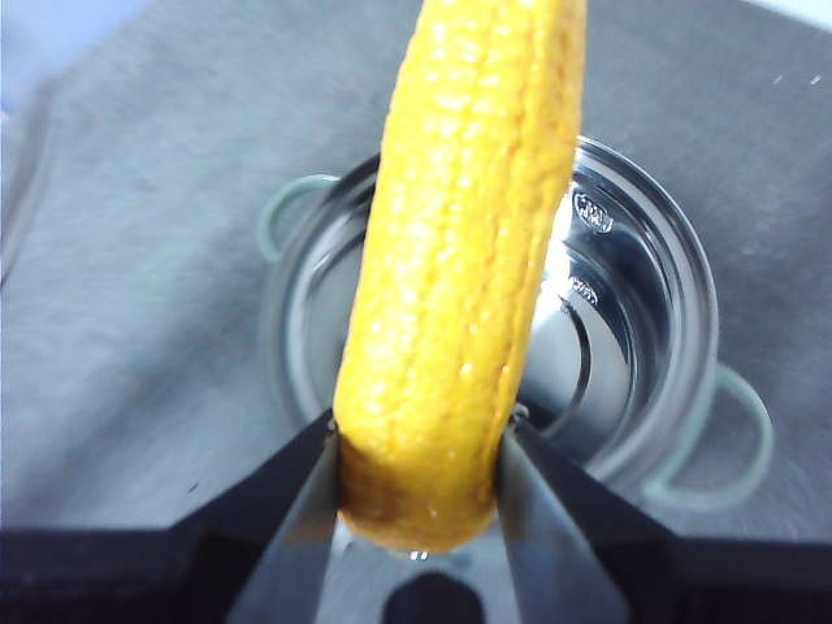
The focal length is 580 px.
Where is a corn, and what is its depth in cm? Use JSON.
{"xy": [455, 247], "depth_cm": 10.6}
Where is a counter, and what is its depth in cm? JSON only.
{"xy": [155, 261], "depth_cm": 52.1}
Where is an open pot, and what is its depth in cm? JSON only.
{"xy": [623, 338], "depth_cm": 37.0}
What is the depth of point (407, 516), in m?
0.114
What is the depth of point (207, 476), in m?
0.436
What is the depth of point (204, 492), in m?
0.432
